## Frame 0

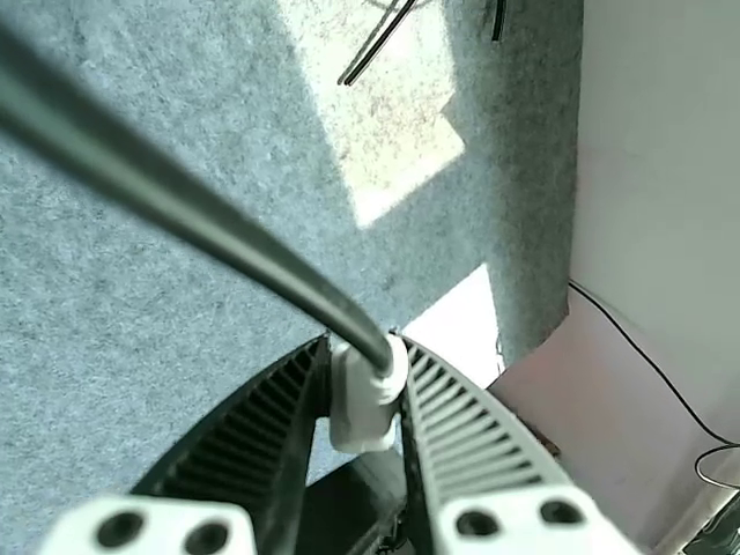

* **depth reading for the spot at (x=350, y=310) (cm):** 8.8
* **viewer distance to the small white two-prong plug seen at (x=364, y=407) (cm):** 11.6
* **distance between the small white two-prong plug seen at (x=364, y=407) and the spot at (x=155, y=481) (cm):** 4.8
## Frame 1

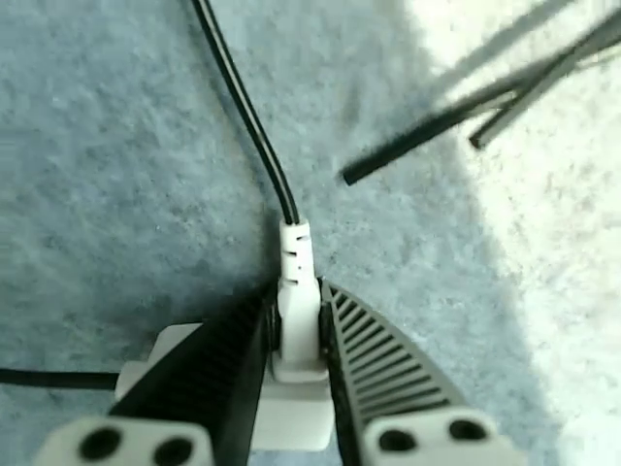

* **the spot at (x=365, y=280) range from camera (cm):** 13.7
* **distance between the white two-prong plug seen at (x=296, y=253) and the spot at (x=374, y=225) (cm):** 2.8
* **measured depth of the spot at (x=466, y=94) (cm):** 11.6
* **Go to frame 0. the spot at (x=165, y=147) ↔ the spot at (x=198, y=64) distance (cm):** 4.5
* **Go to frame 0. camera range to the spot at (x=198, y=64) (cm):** 26.7
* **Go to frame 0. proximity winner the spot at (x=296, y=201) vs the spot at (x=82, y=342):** spot at (x=82, y=342)
